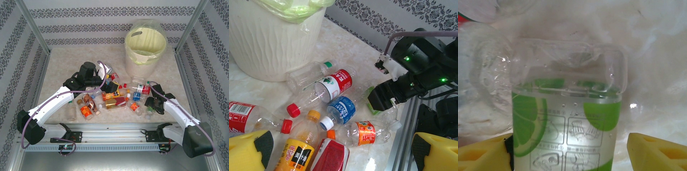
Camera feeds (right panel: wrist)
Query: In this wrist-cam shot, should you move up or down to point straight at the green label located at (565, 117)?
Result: up
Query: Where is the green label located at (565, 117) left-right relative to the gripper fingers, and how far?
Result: 4 mm left
